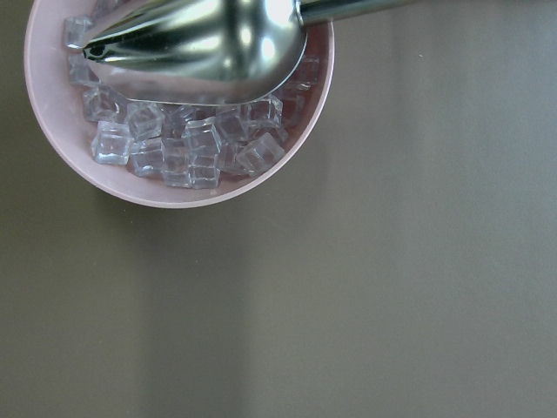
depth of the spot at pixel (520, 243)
34.0 centimetres
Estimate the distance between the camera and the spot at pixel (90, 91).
29.9 centimetres
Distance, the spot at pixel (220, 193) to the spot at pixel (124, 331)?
17.6 centimetres
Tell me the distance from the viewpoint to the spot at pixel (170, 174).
30.5 centimetres
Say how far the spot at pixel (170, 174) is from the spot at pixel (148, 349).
15.9 centimetres
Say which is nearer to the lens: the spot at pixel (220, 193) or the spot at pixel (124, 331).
the spot at pixel (220, 193)
